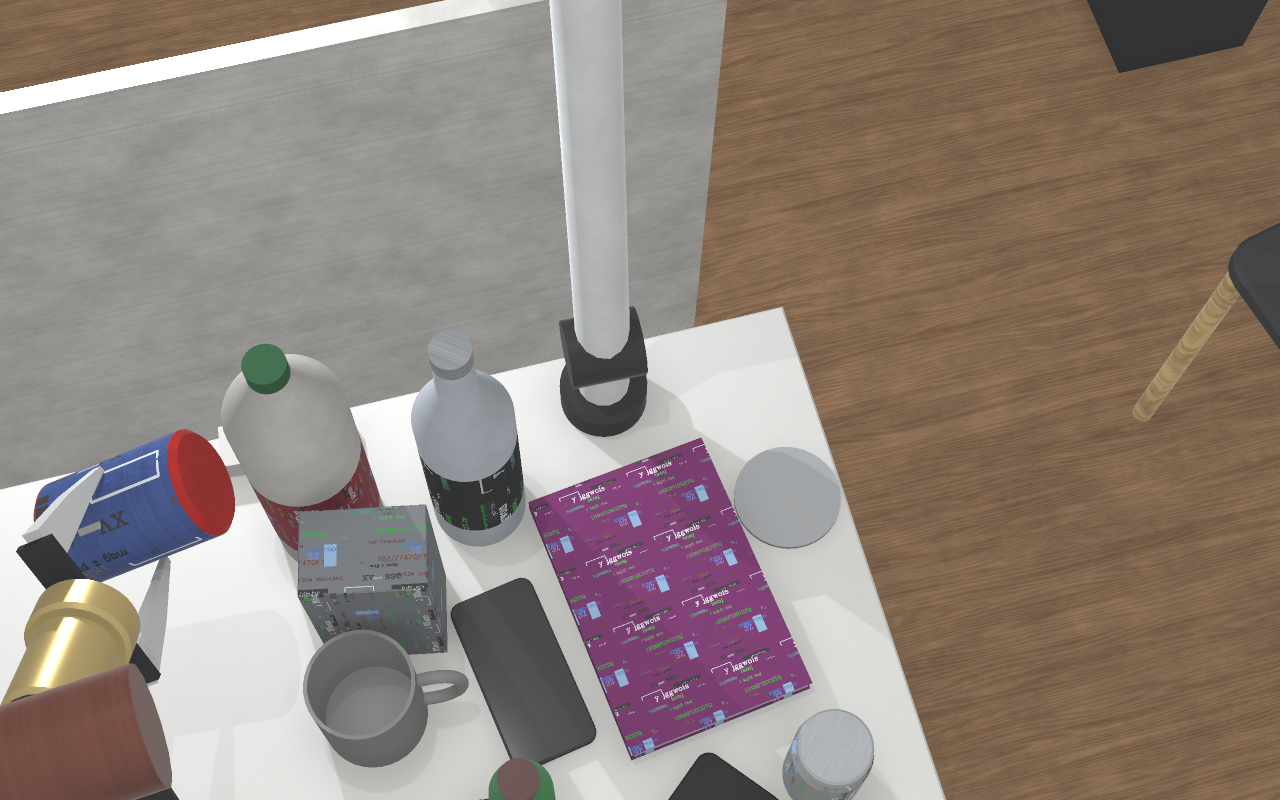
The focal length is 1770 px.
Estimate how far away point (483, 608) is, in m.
1.421
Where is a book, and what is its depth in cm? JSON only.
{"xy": [668, 598], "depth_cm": 141.7}
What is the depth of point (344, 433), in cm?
124.9
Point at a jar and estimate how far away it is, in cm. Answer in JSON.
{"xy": [828, 757], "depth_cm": 128.0}
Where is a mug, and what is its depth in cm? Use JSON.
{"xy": [372, 697], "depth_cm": 139.5}
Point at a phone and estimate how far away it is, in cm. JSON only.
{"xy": [523, 673], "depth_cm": 140.0}
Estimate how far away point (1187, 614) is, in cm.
241.6
